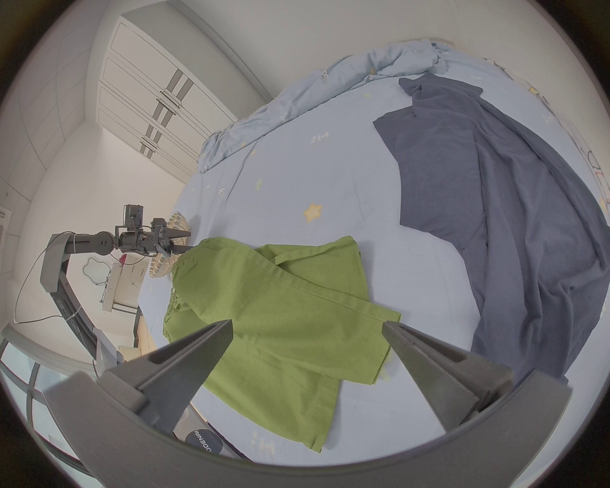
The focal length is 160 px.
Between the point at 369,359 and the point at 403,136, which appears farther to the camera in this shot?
the point at 403,136

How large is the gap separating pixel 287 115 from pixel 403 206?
57.9 cm

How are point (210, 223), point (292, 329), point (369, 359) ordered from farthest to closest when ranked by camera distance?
point (210, 223) → point (292, 329) → point (369, 359)

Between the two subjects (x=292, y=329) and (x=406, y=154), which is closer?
(x=292, y=329)

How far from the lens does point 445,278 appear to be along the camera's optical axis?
0.467ft

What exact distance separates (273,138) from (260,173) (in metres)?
0.193

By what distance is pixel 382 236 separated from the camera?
0.657 ft

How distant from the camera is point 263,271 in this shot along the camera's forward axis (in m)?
0.239

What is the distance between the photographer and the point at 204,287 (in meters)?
0.284

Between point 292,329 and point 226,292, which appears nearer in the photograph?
point 292,329

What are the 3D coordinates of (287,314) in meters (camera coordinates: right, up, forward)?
(-0.022, -0.089, 0.197)

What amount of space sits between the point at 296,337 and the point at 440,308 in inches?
6.47

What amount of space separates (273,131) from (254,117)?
0.169 m

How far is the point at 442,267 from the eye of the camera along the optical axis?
0.148 metres

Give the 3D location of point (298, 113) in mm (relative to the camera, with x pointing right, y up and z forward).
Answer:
(-22, 481, 514)

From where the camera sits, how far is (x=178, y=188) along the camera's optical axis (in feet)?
6.502

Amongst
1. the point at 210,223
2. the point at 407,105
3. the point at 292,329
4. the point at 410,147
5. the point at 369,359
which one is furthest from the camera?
the point at 210,223

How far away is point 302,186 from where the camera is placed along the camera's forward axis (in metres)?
0.322

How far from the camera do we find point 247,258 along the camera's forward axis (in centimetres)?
25.2

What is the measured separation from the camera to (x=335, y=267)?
0.680ft

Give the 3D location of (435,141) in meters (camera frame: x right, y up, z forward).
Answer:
(0.210, 0.164, 0.195)

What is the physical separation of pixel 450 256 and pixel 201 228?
0.631 m

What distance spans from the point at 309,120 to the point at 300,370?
24.35 inches
